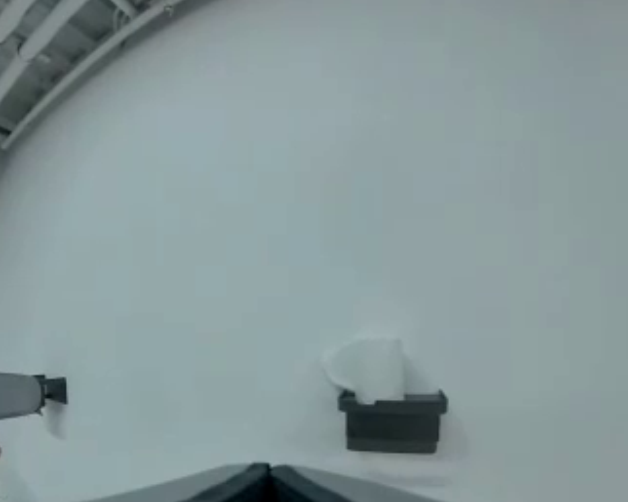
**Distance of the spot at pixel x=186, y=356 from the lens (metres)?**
roughly 0.634 meters

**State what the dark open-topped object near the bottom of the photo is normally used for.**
Holding things

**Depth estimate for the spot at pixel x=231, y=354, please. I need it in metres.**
roughly 0.604 meters

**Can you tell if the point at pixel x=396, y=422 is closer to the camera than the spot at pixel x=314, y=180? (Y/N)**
Y

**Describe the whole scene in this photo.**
A large, plain pale surface fills most of the view, with a dark open-topped container and a white object at its rim near the bottom. A grey, rounded object with a dark end pokes in from the left, and dark gripper tips show at the bottom edge. Pipes or beams are visible in the top left corner.

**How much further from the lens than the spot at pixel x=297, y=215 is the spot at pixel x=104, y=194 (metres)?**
roughly 0.252 meters

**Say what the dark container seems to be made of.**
It seems to be made of dark plastic.

